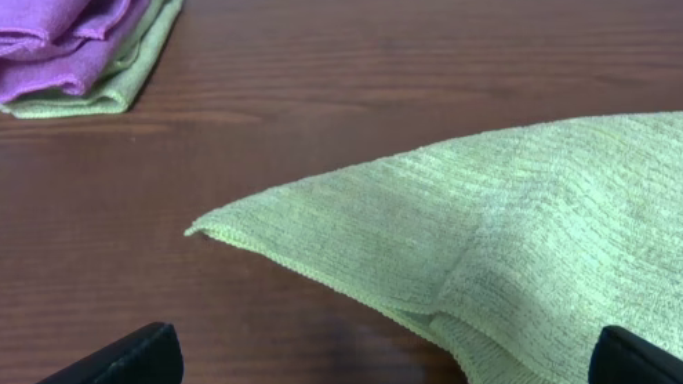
<question>Is the purple cloth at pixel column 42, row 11 leftward or rightward of the gripper?</question>
<answer>left</answer>
<question>Measure how far the purple cloth sits above or below the gripper's centerline in the wrist view. Give it in millimetres. No need to be exact.</question>
<answer>52mm up</answer>
<question>How far ahead, along the approach direction, is the purple cloth from the gripper fingers? Give it in millimetres. No need to be exact.</question>
<answer>about 207mm</answer>
